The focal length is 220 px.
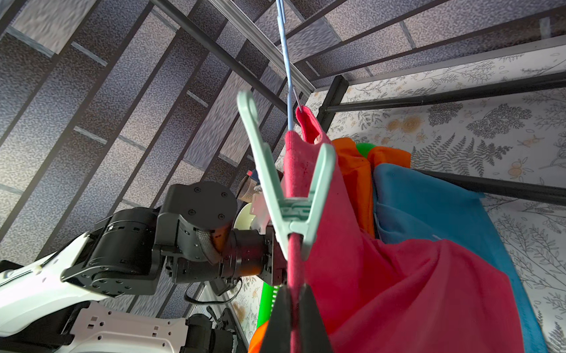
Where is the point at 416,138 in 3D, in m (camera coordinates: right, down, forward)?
(0.265, -0.070, 0.429)

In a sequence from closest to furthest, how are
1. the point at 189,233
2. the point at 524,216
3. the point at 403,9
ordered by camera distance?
the point at 189,233, the point at 524,216, the point at 403,9

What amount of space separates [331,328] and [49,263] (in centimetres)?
32.5

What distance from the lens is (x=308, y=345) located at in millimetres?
65

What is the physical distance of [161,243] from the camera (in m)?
0.240

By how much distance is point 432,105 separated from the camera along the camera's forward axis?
0.434 m

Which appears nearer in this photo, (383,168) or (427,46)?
(383,168)

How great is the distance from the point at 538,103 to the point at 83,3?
0.938 m

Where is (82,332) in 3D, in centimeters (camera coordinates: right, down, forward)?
(-31.5, 22.8, 37.1)

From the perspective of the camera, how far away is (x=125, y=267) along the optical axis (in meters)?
0.230

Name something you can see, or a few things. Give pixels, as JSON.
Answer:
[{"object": "mint clothespin", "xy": [291, 211]}]

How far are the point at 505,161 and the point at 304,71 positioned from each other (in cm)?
67.0

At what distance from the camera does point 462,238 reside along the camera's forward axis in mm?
280

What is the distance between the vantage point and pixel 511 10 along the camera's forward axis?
348mm

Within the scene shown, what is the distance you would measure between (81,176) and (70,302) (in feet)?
1.559

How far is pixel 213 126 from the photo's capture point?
2.501ft

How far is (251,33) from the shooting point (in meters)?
0.746
